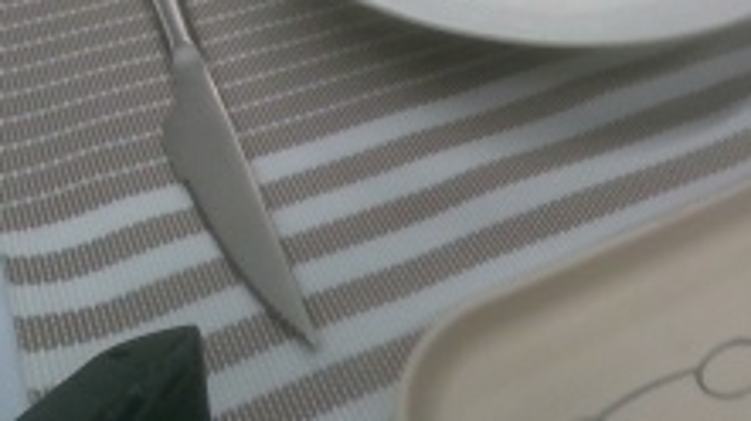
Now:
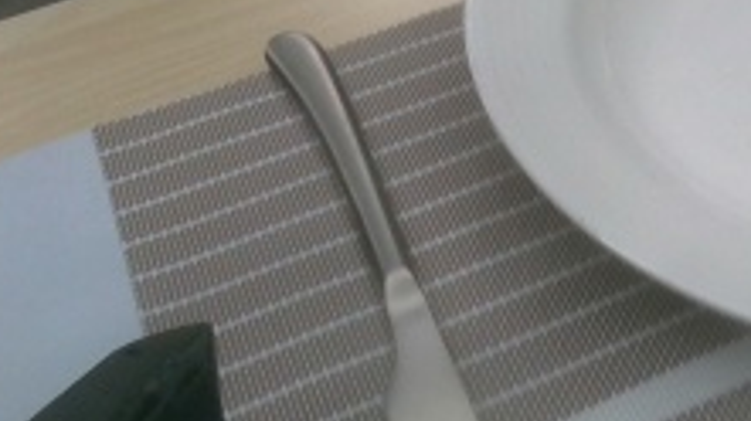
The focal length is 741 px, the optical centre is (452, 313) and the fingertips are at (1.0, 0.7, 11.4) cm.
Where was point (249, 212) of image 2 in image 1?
[68, 19]
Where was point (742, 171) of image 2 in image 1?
out of view
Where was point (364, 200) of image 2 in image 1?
[165, 7]
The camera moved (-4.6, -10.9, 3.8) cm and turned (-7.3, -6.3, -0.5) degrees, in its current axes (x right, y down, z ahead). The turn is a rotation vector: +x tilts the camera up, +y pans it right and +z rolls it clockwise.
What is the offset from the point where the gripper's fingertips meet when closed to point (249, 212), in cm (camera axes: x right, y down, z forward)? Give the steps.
Same point in image 1: (68, 19)
Lens distortion: small
Corrected for the turn = (68, 19) rotated by (7.3, 6.3, 0.5) degrees = (150, -81)
Parallax in y = -81 - 212 = -293 px
Pixels from centre = -81 - 313 = -394 px
Depth = (focal length * move down - pixels from centre * move ahead) / parallax = (741 * (-10.9) - (-394) * 3.8) / (-293) = (-8076.9 - (-1497.2)) / (-293) = -6579.7 / (-293) = 22.5 cm
Right of the camera = (x - centre x) * depth / focal length = (249 - 452) * 22.5 / 741 = -6.2 cm
Down from the camera = (y - centre y) * depth / focal length = (212 - 313) * 22.5 / 741 = -3.1 cm
Offset = (right, down, depth) - fingertips = (-6.2, -3.1, 22.5) - (1.0, 0.7, 11.4) = (-7.2, -3.8, 11.1) cm
Between the fingers? no
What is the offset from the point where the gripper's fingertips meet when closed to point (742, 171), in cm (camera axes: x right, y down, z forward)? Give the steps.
Same point in image 1: out of view, so can't triangulate
Estimated depth: about 21.0 cm
Right of the camera = (x - centre x) * depth / focal length = (742 - 452) * 21.0 / 741 = 8.2 cm
Down from the camera = (y - centre y) * depth / focal length = (171 - 313) * 21.0 / 741 = -4.0 cm
Offset = (right, down, depth) - fingertips = (8.2, -4.0, 21.0) - (1.0, 0.7, 11.4) = (7.2, -4.7, 9.6) cm
Between the fingers? no
